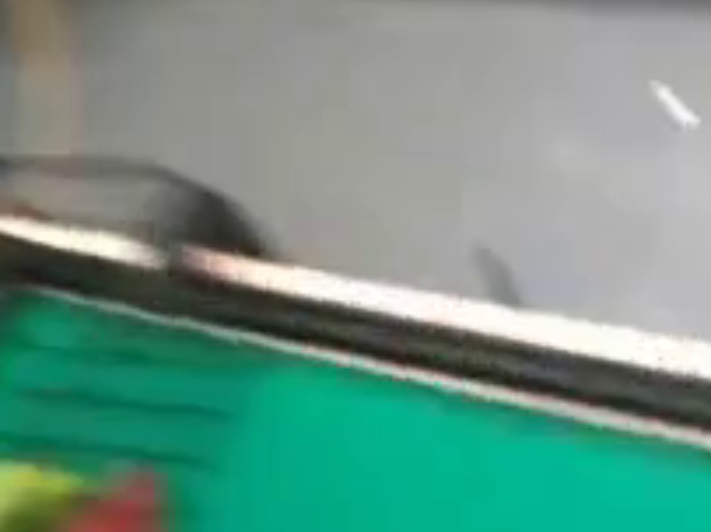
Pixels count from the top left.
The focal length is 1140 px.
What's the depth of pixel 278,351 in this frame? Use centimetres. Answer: Looks like 62.7 cm.
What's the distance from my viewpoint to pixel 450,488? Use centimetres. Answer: 52.2 cm from the camera.
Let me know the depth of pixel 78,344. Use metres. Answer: Pixel 78,344 sits about 0.695 m away.
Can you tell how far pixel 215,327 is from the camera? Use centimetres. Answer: That's 65.7 cm.
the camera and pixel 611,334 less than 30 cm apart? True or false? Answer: false
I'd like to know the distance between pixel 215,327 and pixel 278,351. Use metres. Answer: ~0.047 m
